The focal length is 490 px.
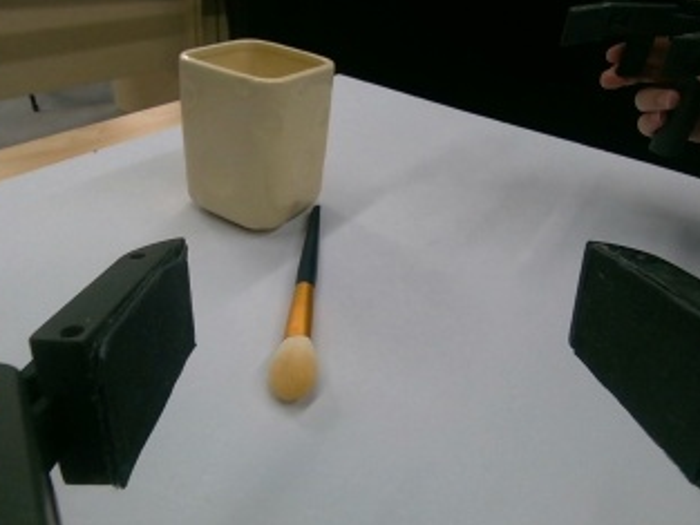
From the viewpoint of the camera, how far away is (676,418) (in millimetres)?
65

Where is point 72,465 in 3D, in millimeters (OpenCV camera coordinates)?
(-38, 28, 65)

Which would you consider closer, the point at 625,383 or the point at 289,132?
the point at 625,383

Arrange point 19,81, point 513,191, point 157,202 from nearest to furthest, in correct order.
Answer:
point 157,202 → point 513,191 → point 19,81

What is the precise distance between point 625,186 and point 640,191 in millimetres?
14

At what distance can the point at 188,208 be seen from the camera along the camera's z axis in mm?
367

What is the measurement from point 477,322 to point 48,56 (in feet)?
5.56

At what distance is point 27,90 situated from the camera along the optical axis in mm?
1481

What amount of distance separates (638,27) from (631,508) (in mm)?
307

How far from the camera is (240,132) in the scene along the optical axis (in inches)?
11.97

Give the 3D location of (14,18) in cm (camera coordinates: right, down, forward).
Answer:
(-96.4, -70.1, 135.0)

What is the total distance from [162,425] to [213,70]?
204 mm

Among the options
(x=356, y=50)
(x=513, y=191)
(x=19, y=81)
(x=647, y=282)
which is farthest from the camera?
(x=19, y=81)

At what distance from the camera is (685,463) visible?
0.06 metres

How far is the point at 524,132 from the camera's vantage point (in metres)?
0.58

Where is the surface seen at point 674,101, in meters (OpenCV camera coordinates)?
(0.234, -0.116, 0.356)

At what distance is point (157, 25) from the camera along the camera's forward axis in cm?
167.5

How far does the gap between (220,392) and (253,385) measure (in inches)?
0.66

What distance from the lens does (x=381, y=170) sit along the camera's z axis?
0.46 m

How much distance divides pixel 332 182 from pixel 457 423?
0.25 meters

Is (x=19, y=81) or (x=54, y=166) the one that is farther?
(x=19, y=81)

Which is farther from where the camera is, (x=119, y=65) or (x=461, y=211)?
(x=119, y=65)

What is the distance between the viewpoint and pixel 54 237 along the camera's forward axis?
0.32m
